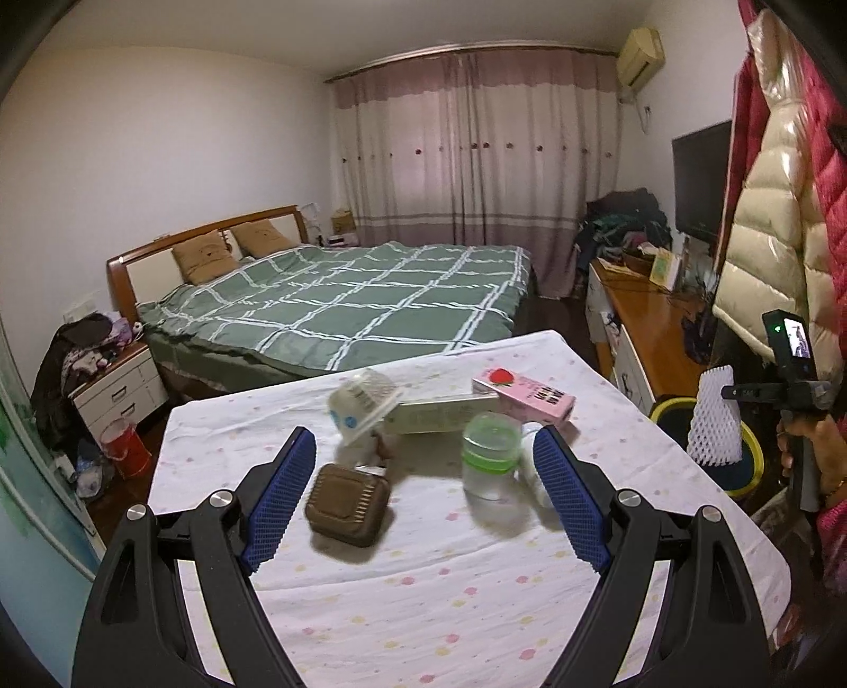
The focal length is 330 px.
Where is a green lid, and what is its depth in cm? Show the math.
Location: (492, 435)
Opposite edges: (463, 440), (520, 445)
Span in pixels = √((520 - 463)² + (445 - 440)²) = 57 px
Actual span ≈ 4.8 cm
Depth = focal length × actual span / span in pixels = 330 × 4.8 / 57 = 27.8 cm
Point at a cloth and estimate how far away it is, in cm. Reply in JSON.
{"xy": [483, 146], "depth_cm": 253.1}
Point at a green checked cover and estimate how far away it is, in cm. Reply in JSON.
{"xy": [304, 309], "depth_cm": 133.9}
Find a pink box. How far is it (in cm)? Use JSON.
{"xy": [528, 400], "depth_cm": 35.0}
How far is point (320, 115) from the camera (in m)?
2.759
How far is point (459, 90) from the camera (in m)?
2.324
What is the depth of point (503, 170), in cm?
256.8
